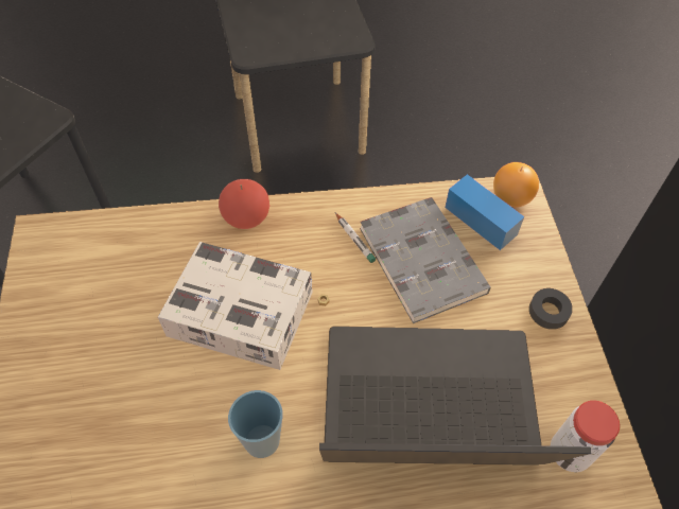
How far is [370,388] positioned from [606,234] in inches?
60.65

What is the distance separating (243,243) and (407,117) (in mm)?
1548

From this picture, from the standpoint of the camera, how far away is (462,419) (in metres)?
0.927

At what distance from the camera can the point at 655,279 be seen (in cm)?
135.7

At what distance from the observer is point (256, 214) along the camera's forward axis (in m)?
1.083

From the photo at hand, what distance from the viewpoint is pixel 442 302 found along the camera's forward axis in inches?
40.43

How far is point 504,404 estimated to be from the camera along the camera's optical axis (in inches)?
36.99

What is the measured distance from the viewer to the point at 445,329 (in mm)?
1009

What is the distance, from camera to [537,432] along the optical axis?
0.918 meters

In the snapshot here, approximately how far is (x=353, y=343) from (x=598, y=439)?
0.367m

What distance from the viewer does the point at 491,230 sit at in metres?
1.093

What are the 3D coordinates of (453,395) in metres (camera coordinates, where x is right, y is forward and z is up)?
(0.163, 0.948, -0.201)

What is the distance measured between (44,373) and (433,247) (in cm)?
61.1

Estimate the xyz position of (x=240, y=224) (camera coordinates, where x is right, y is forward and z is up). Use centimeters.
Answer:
(-15.9, 108.9, 4.9)

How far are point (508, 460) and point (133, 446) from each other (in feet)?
1.638

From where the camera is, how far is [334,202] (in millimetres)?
1165

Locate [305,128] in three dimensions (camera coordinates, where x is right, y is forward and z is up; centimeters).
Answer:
(-12.6, 247.6, 46.3)

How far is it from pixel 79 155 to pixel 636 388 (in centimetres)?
160.0
